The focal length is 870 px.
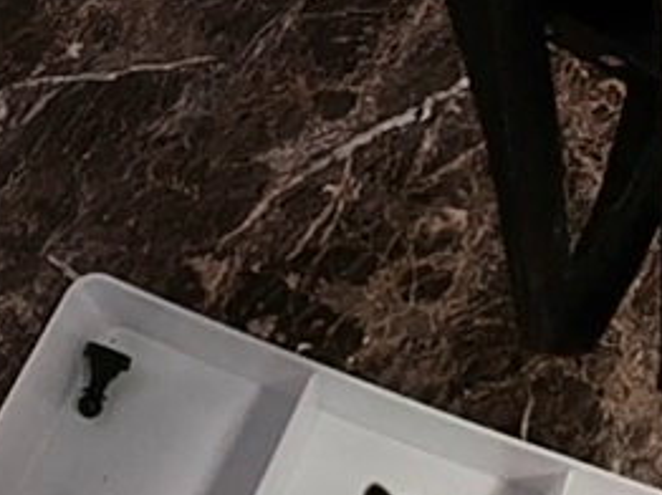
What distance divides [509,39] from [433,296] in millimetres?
163

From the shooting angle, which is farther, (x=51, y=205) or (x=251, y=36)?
(x=251, y=36)

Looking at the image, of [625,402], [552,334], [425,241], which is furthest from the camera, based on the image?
[425,241]

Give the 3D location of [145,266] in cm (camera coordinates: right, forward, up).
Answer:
(-6.7, 30.7, -0.7)

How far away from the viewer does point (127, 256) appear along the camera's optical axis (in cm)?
30.9

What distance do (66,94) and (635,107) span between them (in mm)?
250

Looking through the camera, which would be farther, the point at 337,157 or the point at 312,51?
the point at 312,51

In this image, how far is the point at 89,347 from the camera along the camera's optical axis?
27.9 cm

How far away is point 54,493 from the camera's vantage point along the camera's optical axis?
266 millimetres

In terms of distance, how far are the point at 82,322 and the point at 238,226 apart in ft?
0.228

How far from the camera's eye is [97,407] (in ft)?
0.906

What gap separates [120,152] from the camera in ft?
1.085

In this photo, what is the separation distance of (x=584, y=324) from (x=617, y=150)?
35 millimetres

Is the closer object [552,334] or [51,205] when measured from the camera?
[552,334]

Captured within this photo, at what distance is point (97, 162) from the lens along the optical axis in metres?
0.329

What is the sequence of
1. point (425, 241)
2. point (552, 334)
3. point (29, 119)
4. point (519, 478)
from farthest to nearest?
point (29, 119) > point (425, 241) > point (519, 478) > point (552, 334)

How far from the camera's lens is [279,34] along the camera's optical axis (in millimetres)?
356

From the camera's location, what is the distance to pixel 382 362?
0.945 ft

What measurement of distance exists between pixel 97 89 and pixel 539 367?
0.206 meters

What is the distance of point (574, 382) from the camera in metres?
0.282

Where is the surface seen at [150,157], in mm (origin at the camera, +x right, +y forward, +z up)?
(-70, 329, 34)

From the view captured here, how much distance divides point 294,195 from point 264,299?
0.043m

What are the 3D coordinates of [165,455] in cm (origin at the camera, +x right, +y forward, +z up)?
(-5.3, 27.2, -6.7)
